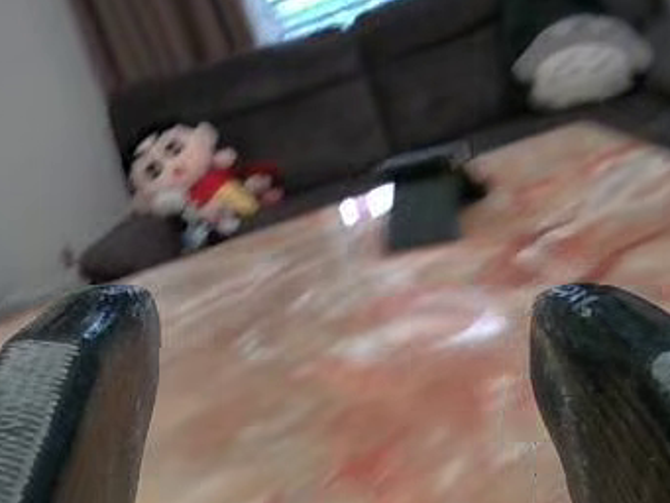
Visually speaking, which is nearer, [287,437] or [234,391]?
[287,437]

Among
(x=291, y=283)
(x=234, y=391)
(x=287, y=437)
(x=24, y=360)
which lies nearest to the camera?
(x=24, y=360)

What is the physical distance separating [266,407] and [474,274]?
0.584 feet

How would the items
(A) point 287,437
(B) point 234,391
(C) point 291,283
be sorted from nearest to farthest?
1. (A) point 287,437
2. (B) point 234,391
3. (C) point 291,283

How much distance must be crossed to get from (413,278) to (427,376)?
0.515ft

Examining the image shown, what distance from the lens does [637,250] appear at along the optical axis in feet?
1.655

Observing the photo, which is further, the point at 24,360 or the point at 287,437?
the point at 287,437

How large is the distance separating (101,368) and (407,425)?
1.116 feet

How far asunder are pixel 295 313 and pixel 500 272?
0.520 ft

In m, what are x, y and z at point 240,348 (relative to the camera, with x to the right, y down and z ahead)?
(-0.069, 0.070, 0.578)

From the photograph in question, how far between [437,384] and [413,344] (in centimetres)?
5.7

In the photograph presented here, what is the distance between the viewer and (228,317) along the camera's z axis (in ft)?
2.150

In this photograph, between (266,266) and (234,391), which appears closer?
(234,391)

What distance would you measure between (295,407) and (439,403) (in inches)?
3.60

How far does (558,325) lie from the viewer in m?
0.097

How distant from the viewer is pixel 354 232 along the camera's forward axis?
757 millimetres

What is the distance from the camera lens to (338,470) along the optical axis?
38.2 centimetres

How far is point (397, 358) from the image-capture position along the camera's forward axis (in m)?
0.475

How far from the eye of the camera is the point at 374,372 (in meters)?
0.468

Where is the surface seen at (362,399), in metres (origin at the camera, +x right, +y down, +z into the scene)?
(0.014, 0.082, 0.442)

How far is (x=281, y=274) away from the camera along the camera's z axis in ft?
2.350

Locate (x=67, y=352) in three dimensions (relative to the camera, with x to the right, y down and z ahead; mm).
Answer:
(-25, 9, 72)

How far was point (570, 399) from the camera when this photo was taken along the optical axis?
9.3 centimetres
